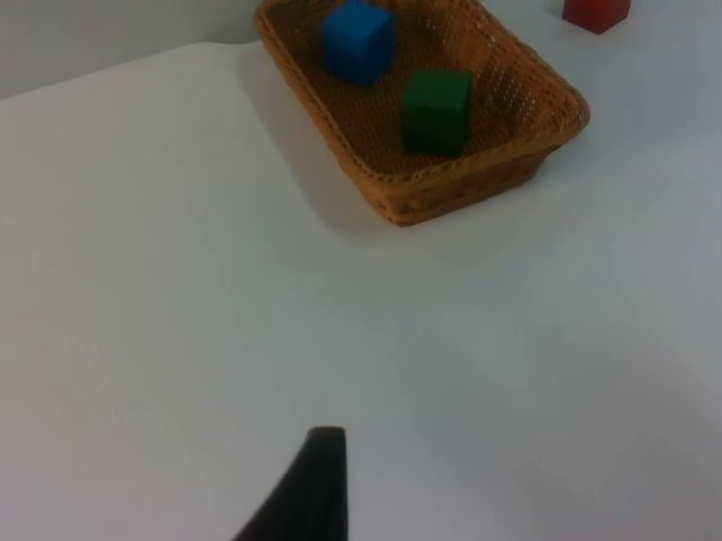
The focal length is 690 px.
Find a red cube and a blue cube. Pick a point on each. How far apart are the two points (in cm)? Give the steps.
Red cube: pixel (595, 16), depth ≈ 70.1 cm
Blue cube: pixel (357, 33), depth ≈ 61.5 cm
Offset in the image plane ≈ 24.2 cm
Depth offset = 70.1 - 61.5 = 8.6 cm
Straight-line distance = sqrt(offset in the image plane^2 + depth offset^2) = sqrt(24.2^2 + 8.6^2) = 25.7 cm
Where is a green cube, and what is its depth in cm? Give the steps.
Position in the image: (437, 98)
Opposite edges: (433, 153), (438, 71)
Apparent size = sqrt((438 - 433)^2 + (153 - 71)^2) = 82 px
Real size ≈ 6.6 cm
Depth = focal length * real size / apparent size = 690 * 6.6 / 82 = 55.5 cm
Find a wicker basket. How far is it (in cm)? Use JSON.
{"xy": [527, 112], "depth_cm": 58.3}
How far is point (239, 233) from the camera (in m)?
0.548
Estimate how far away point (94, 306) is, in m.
0.505
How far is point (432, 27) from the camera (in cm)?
68.2
